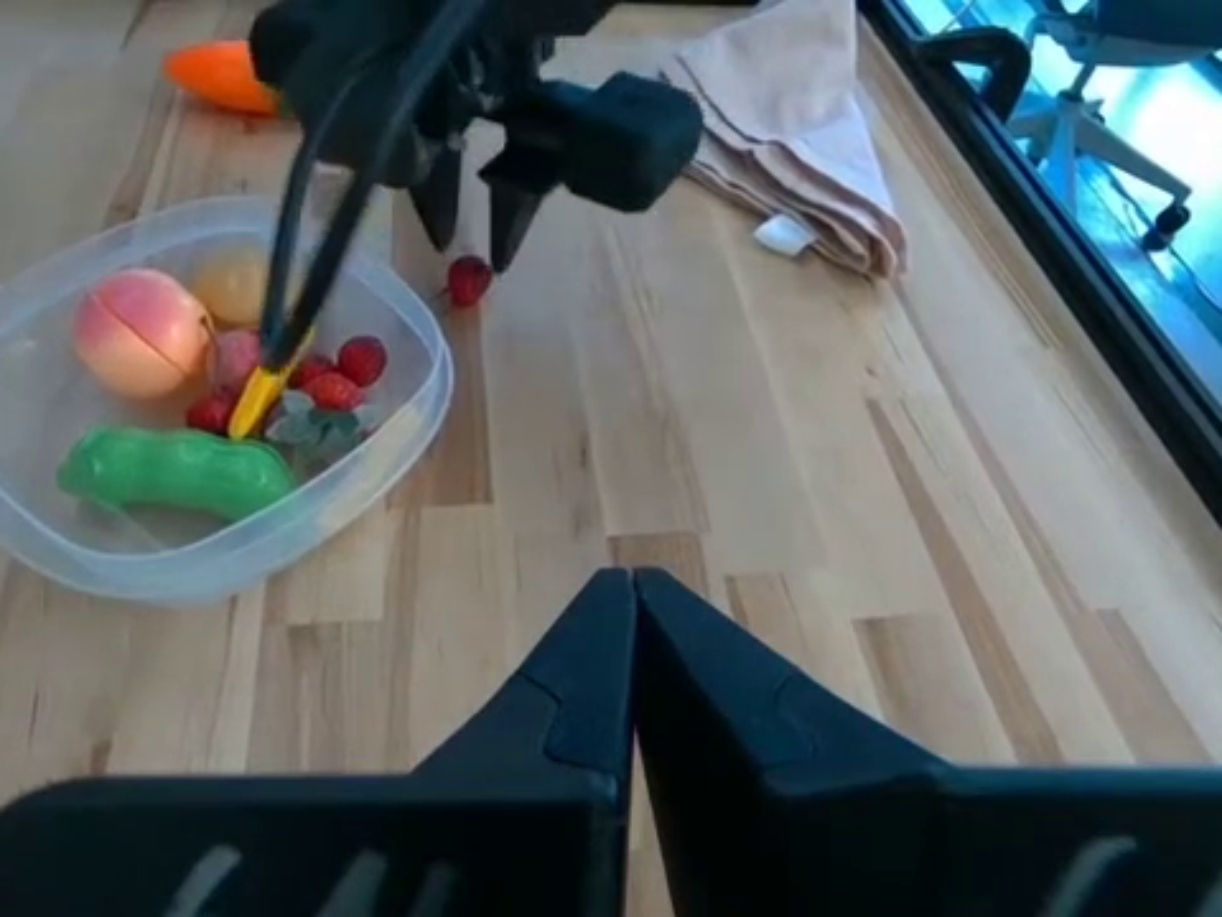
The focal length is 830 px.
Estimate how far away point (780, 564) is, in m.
0.329
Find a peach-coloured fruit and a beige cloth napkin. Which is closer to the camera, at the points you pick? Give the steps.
Peach-coloured fruit: at (141, 317), depth ≈ 31.6 cm
Beige cloth napkin: at (785, 156), depth ≈ 47.1 cm
Comparison: 31.6 < 47.1
Answer: peach-coloured fruit
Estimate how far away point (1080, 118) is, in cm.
201.5
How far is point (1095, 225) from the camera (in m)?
1.986
